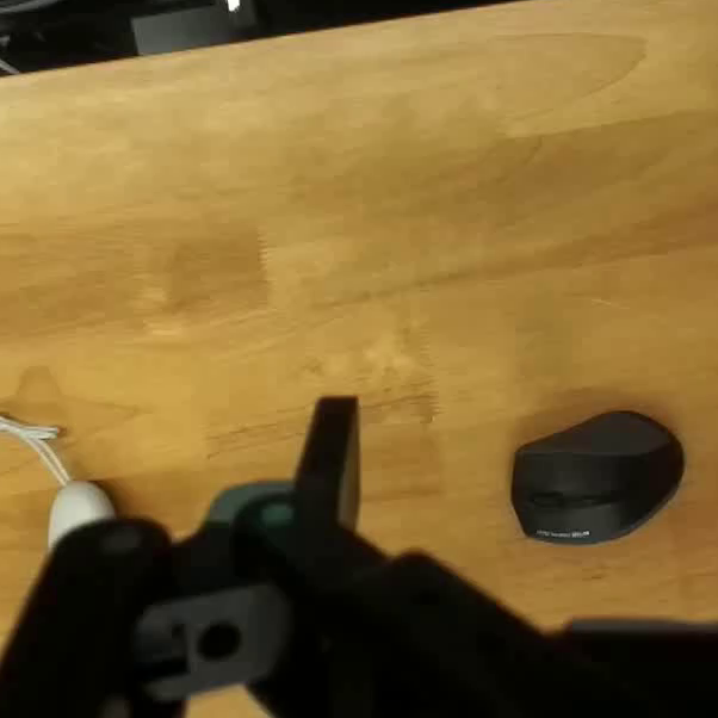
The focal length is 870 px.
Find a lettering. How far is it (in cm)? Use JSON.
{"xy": [563, 534], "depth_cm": 49.8}
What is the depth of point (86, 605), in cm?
9.6
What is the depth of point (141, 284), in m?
0.492
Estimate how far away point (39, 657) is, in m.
0.088
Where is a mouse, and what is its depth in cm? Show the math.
Location: (599, 475)
Edge pixels: (516, 514), (683, 446)
Apparent size = √((683 − 516)² + (514 − 446)²) = 180 px
True size ≈ 10.3 cm
Depth = focal length × true size ÷ apparent size = 870 × 10.3 ÷ 180 = 49.8 cm
